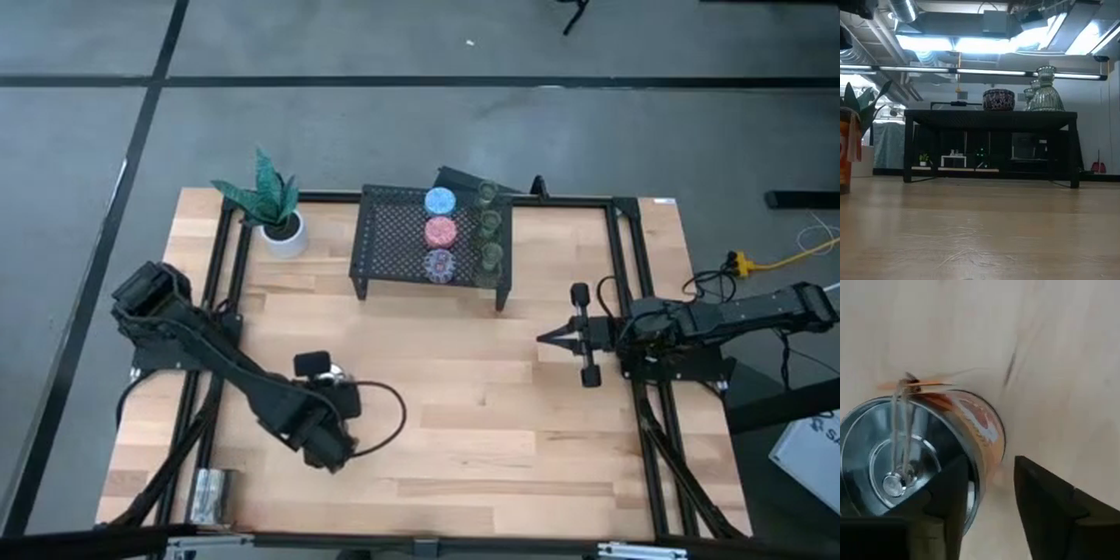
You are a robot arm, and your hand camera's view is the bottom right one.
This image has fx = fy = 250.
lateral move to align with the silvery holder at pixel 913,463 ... Left by 3.4 cm
